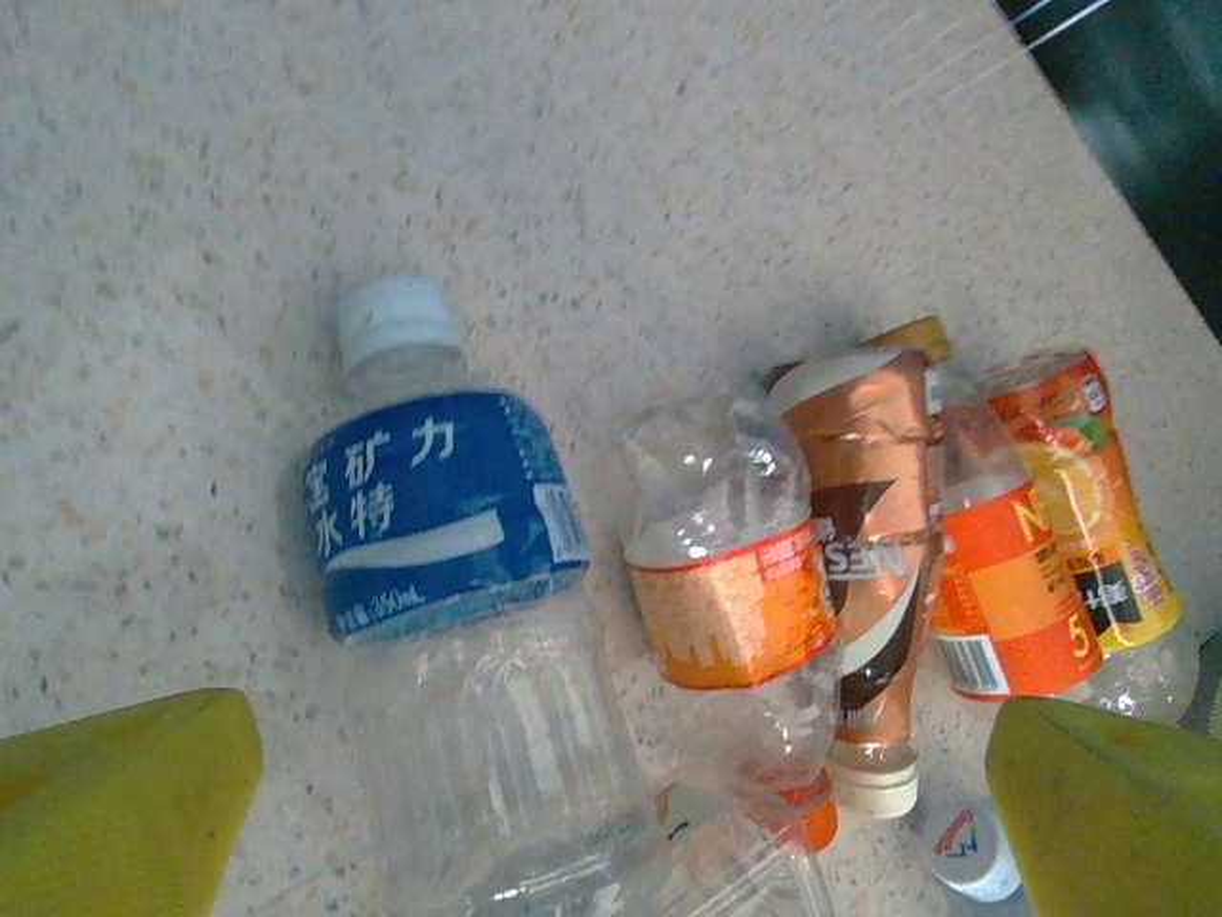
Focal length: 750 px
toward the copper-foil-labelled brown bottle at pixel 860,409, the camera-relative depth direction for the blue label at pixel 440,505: farther
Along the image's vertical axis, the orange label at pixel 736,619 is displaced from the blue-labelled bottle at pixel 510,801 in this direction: up.
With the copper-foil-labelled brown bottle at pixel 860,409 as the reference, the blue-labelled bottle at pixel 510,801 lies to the left in the picture.
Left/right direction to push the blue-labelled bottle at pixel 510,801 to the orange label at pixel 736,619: right.
